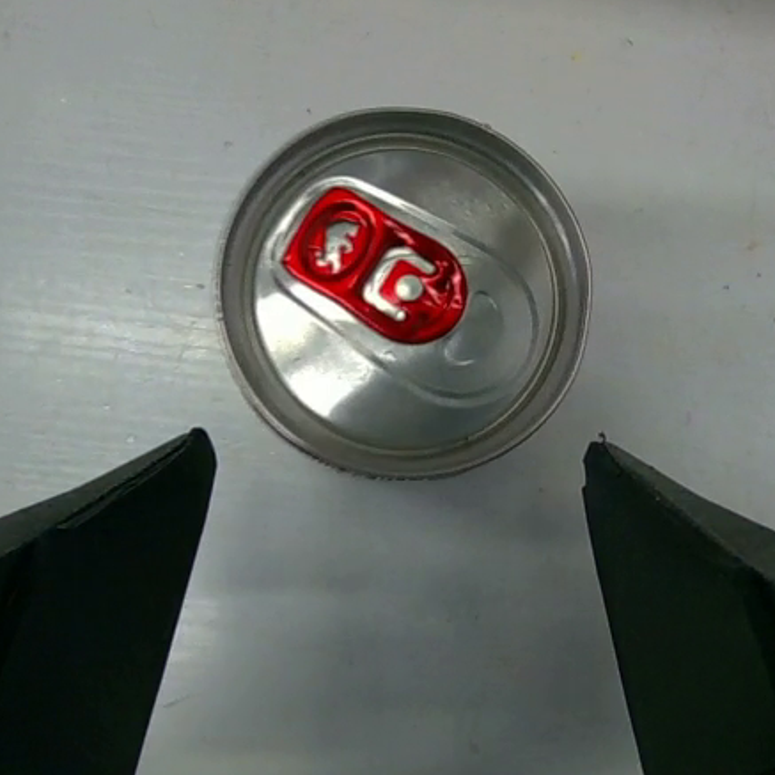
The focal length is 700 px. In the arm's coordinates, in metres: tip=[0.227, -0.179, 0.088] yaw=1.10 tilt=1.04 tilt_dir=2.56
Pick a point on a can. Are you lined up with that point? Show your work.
Can: pixel (403, 279)
Going straight down, the gripper lands at: (395, 454)
Offset right in the image ≈ -0.007 m
Offset up in the image ≈ 0.022 m
Image right, in the arm's axes = (cos(yaw), sin(yaw)) = (cos(1.10), sin(1.10)) = (0.454, 0.891)
Image up, in the arm's axes = (-sin(yaw), cos(yaw)) = (-0.891, 0.454)
Move = offset right * image right + offset up * image up = -0.007 * (0.454, 0.891) + 0.022 * (-0.891, 0.454) = (-0.023, 0.004) m
New position = tip + move = (0.227, -0.179) + (-0.023, 0.004) = (0.204, -0.175) m
Distance to move = sqrt((-0.023)^2 + 0.004^2) = 0.023 m
Lined up (within 0.02 m)? 0.023 >= 0.02, so no
